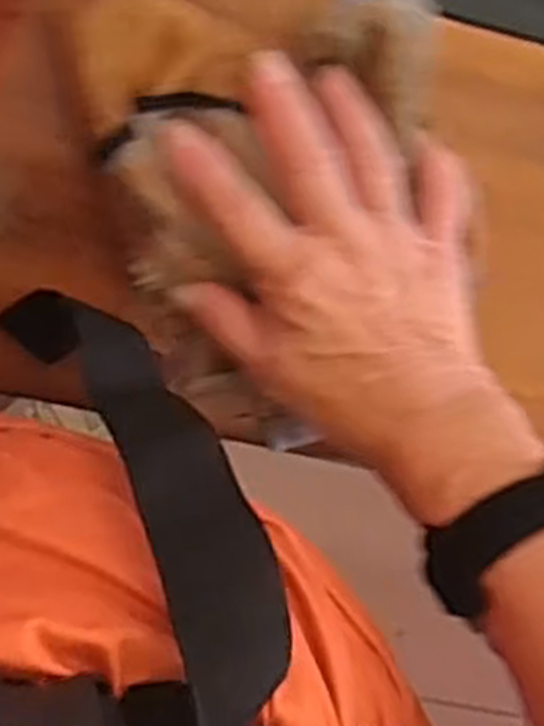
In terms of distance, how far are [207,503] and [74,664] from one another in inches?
2.39

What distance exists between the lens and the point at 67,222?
465 millimetres

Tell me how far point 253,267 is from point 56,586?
7.14 inches

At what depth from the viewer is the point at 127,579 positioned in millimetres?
305

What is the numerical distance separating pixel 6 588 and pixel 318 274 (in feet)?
0.633

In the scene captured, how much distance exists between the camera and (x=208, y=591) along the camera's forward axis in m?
0.283

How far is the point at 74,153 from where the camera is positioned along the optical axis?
0.460 meters

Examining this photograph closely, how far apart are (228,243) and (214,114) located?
0.053 m

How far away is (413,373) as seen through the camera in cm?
43.0

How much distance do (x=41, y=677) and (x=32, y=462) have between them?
0.270 feet

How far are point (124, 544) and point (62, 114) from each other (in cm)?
21.2

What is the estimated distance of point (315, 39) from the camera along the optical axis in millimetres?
464

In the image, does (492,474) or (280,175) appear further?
(280,175)

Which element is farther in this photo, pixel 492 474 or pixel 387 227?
pixel 387 227

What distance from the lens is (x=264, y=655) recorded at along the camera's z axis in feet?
0.914

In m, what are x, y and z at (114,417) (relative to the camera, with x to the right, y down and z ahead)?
(-0.050, 0.017, 0.353)

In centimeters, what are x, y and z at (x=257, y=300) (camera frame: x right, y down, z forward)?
(-0.6, -2.6, 45.6)

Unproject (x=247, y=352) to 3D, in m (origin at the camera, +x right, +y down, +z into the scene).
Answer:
(-0.010, -0.004, 0.460)

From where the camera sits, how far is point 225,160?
1.456 ft

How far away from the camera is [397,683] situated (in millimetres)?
378
